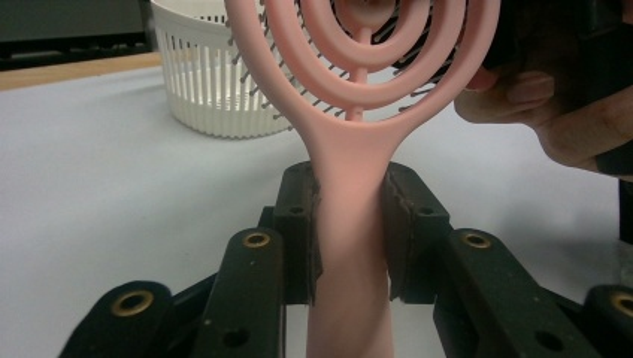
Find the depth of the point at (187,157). It's 0.271 m away.
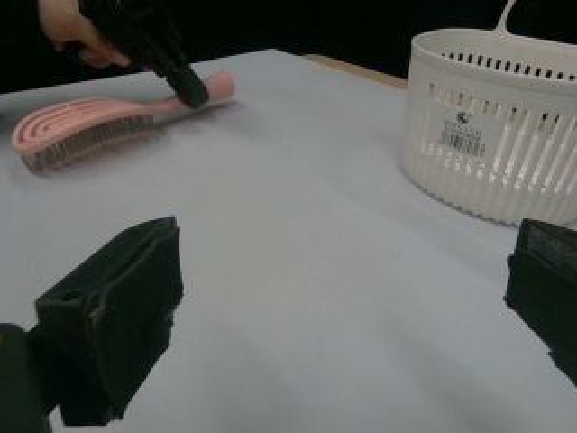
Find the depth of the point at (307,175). It's 0.326 m away.
